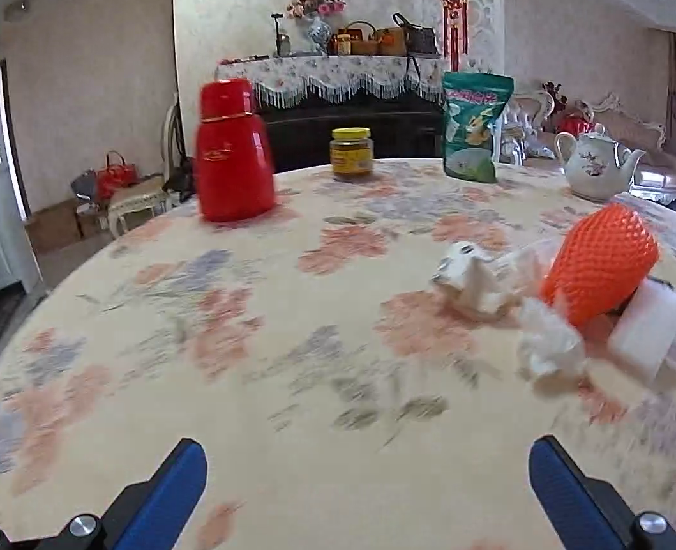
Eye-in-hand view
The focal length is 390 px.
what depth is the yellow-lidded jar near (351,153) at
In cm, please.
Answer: The camera is separated from the yellow-lidded jar near (351,153) by 79.0cm.
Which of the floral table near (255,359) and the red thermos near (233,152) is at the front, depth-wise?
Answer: Between the floral table near (255,359) and the red thermos near (233,152), the one more in the foreground is the floral table.
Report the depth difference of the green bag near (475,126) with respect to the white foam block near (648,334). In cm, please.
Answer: From the viewpoint, the green bag near (475,126) is farther than the white foam block near (648,334) by approximately 50.8cm.
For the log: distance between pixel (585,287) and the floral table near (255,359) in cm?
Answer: Measured in 3D, the distance from pixel (585,287) to the floral table near (255,359) is 27.7cm.
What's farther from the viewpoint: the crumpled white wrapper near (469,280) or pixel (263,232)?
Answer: Looking at the crumpled white wrapper near (469,280) and pixel (263,232), the one further back is pixel (263,232).
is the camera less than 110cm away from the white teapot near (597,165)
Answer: Yes
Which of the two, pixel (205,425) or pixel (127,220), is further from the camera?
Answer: Of the two, pixel (205,425) and pixel (127,220), the farther is pixel (127,220).
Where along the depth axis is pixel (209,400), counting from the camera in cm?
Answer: In camera coordinates, pixel (209,400) has a depth of 26.9cm.
